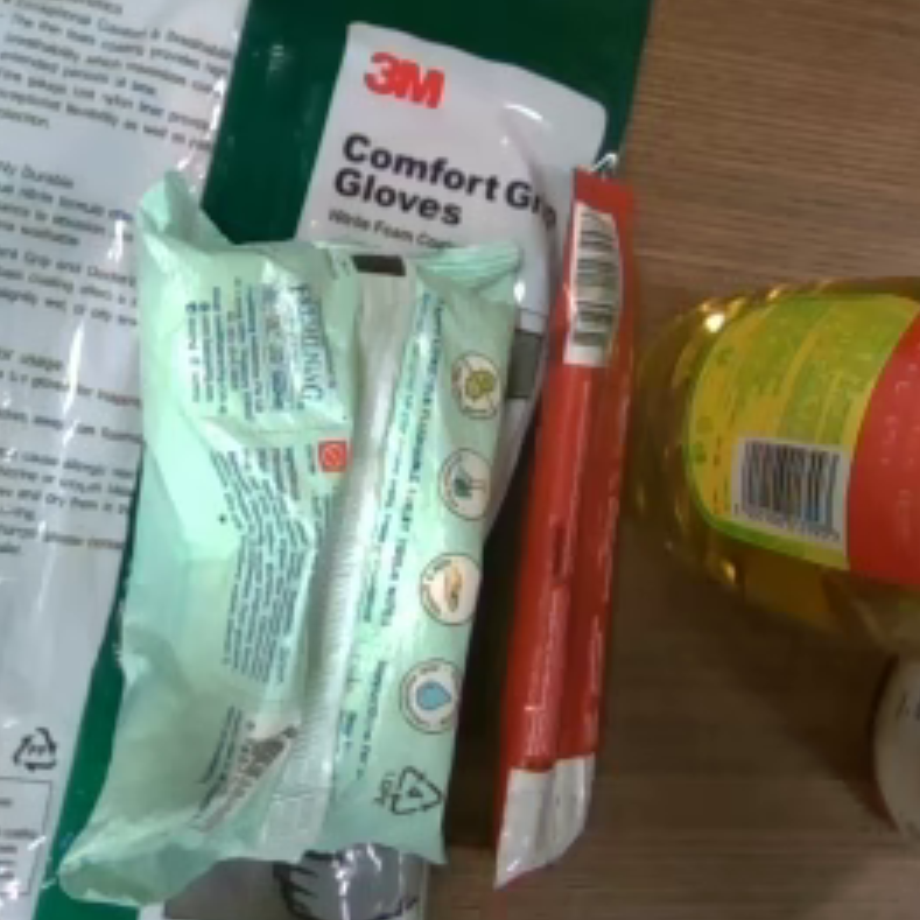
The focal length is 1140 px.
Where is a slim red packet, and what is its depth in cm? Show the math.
Position in the image: (561, 610)
Endpoints: (538, 865), (601, 176)
Size in the image = √((601 − 538)² + (865 − 176)²) = 692 px
Physical size ≈ 14.3 cm
Depth = focal length × physical size / size in the image = 1140 × 14.3 / 692 = 23.6 cm
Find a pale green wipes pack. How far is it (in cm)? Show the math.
Position in the image: (327, 348)
Endpoints: (256, 855), (330, 247)
Size in the image = √((330 − 256)² + (855 − 247)²) = 612 px
Physical size ≈ 10.7 cm
Depth = focal length × physical size / size in the image = 1140 × 10.7 / 612 = 19.9 cm
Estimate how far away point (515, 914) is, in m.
0.25
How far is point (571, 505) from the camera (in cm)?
23.2
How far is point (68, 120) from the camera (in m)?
0.21
